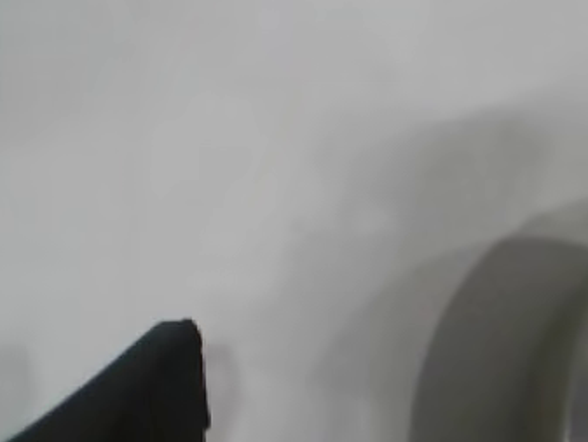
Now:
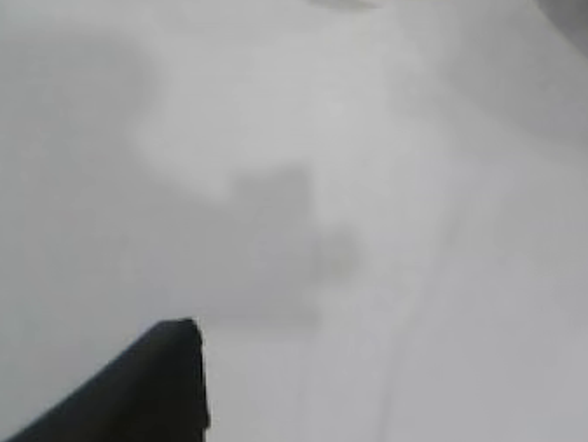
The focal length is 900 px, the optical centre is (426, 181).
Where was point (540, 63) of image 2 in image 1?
out of view
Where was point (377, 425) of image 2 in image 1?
out of view
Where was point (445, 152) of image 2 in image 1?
out of view
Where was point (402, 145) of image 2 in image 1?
out of view
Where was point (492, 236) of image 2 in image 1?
out of view
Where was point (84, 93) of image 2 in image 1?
out of view
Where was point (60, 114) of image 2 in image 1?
out of view
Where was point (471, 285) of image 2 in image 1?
out of view
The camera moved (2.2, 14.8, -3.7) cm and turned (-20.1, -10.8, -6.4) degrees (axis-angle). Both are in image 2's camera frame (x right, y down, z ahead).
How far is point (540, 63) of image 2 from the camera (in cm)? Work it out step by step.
Match in image 1: out of view, so can't triangulate
Depth by eye ~ 38.8 cm
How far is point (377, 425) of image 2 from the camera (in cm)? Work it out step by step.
Match in image 1: out of view, so can't triangulate
Depth by eye ~ 37.9 cm
